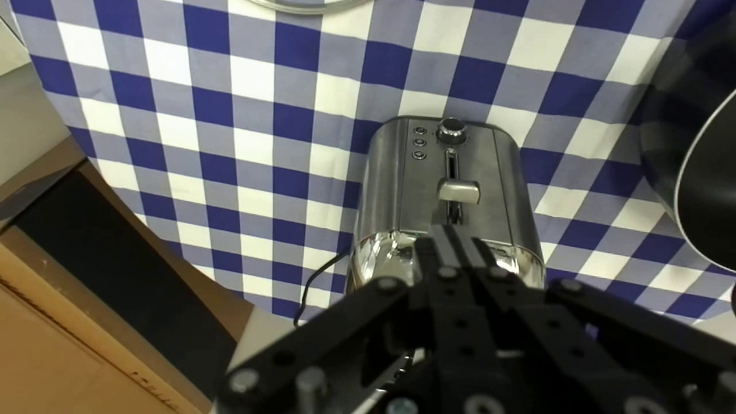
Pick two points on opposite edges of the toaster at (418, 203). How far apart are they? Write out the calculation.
Real size: about 13.7 cm
Opposite edges: (359, 205), (529, 201)
Apparent size = sqrt((529 - 359)^2 + (205 - 201)^2) = 170 px
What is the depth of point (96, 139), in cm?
50.6
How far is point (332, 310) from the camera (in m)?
0.11
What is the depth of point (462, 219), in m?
0.30
